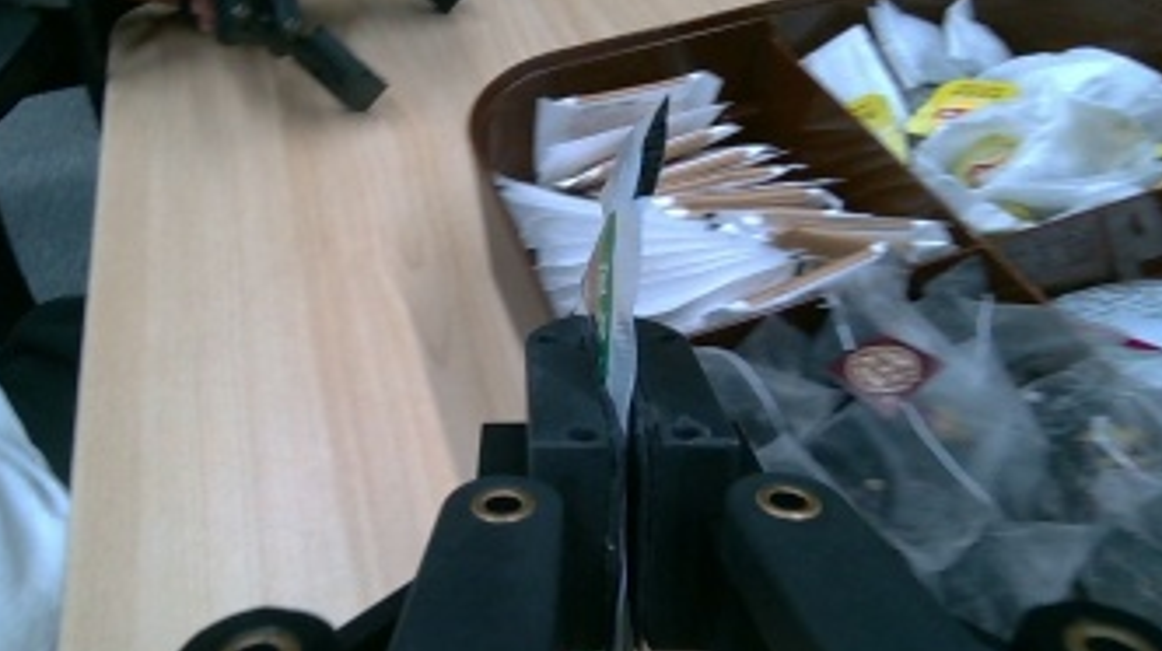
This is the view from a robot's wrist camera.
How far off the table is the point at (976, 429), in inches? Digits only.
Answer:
2.2
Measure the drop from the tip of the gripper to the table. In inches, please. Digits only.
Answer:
4.7
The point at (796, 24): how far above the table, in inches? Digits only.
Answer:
2.0
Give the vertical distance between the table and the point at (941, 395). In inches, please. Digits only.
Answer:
2.2
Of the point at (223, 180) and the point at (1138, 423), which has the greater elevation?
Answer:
point at (1138, 423)
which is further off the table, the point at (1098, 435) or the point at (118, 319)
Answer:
point at (1098, 435)
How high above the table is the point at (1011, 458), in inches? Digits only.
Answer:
2.1
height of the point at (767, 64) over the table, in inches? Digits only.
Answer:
1.7
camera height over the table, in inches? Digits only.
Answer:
8.3
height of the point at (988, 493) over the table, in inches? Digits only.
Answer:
2.1
